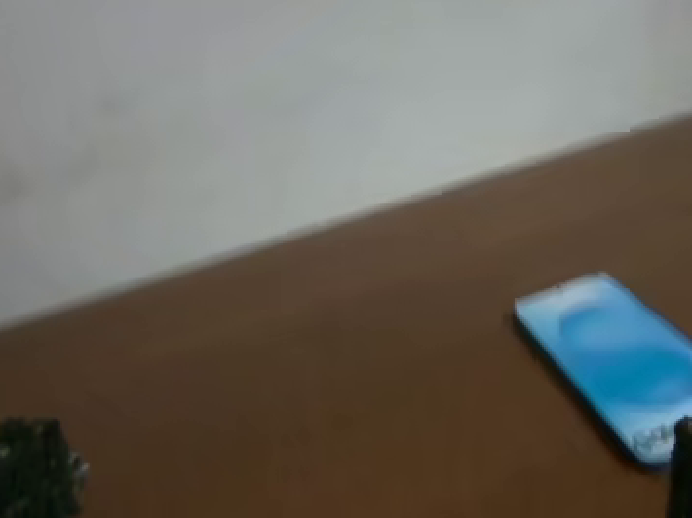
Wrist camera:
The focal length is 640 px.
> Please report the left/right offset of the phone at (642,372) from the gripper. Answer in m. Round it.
Right: 0.15 m
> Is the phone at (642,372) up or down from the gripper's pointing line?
Down
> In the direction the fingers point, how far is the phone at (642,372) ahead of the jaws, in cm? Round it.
About 22 cm
